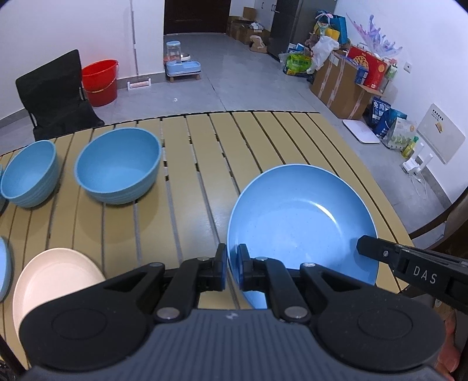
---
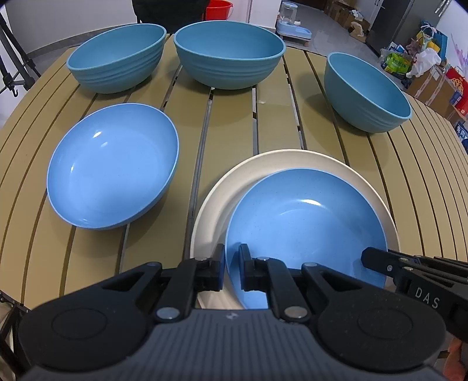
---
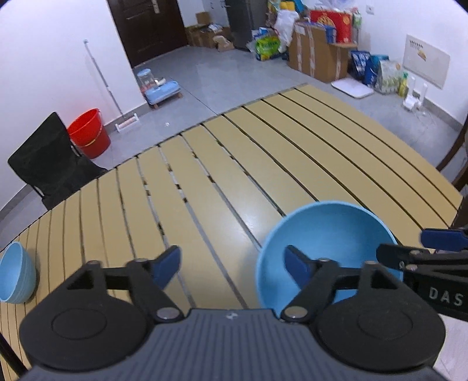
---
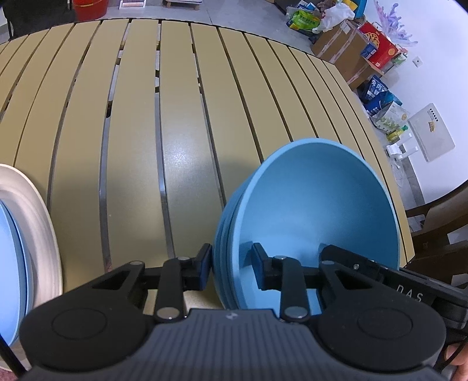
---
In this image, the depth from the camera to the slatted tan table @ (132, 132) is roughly 19.8 centimetres.
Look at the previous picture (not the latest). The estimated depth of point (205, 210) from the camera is 34.7 centimetres.
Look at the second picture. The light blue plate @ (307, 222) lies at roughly 18.5 centimetres from the camera.
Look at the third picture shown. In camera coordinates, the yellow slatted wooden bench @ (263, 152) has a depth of 40.8 centimetres.
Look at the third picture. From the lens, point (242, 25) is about 205.8 centimetres away.
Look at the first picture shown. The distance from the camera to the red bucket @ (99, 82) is 116.7 centimetres.
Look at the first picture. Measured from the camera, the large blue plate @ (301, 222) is 18.9 centimetres away.
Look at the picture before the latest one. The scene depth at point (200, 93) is 169.9 centimetres.
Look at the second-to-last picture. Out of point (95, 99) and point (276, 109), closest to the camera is point (276, 109).
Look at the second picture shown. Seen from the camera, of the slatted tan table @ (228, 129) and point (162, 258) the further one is the slatted tan table @ (228, 129).
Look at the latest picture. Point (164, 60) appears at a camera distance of 25.0 centimetres.
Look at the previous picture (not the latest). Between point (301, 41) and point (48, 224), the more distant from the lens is point (301, 41).
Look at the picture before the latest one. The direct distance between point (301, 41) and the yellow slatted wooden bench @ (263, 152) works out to 168.5 centimetres.
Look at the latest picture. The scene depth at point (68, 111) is 17.6 centimetres.
